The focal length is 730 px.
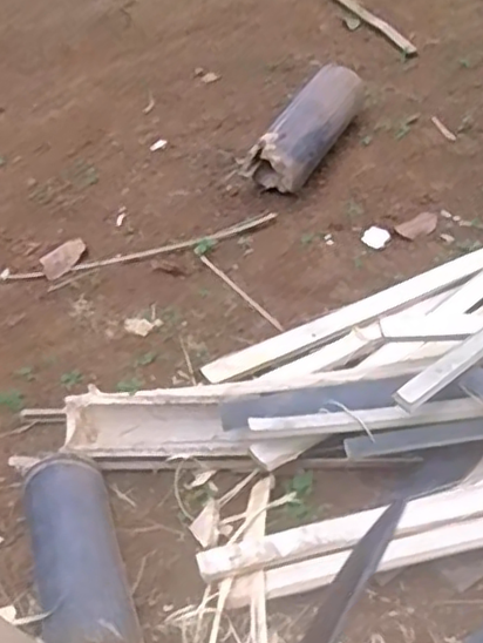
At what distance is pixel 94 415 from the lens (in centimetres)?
90.9

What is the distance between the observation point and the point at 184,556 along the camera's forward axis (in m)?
0.809

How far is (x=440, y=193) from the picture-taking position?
129.5cm

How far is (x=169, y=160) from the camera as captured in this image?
1.378 m

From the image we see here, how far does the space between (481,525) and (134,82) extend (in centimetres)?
121.1

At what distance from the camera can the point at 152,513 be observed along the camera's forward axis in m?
0.849

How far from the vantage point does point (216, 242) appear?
3.972ft

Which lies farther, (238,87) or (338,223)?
(238,87)

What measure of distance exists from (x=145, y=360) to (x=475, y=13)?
4.116ft

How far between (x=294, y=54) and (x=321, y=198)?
1.624ft

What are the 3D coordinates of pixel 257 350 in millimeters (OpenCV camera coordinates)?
(22, 40, 1005)

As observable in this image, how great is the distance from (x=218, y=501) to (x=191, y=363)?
23.3 centimetres

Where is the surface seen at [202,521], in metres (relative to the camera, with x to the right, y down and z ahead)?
(-0.045, 0.228, 0.824)

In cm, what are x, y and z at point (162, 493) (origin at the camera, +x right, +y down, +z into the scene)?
(-9.5, 20.6, 86.6)

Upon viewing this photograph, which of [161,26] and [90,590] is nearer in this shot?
[90,590]

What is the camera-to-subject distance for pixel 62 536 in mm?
747

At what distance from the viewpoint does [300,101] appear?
129.7 cm

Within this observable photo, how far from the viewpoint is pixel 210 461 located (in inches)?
34.47

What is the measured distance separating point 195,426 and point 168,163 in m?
0.631

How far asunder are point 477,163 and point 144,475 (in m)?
0.857

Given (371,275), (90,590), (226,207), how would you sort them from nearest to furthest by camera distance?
(90,590), (371,275), (226,207)

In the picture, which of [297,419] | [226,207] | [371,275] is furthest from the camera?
[226,207]

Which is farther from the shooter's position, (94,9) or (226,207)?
(94,9)
